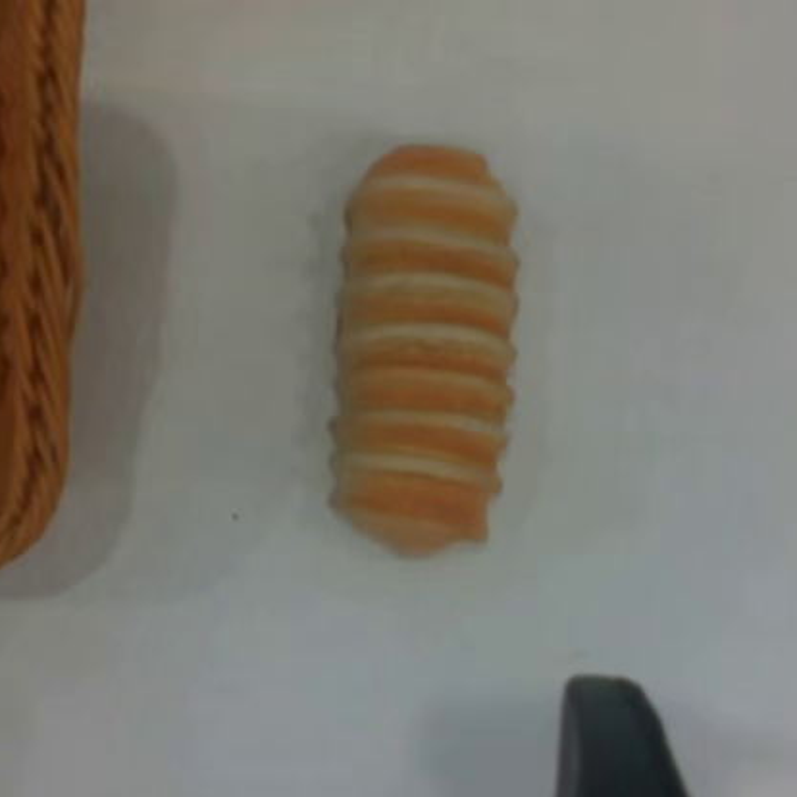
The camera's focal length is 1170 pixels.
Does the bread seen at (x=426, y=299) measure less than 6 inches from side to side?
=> yes
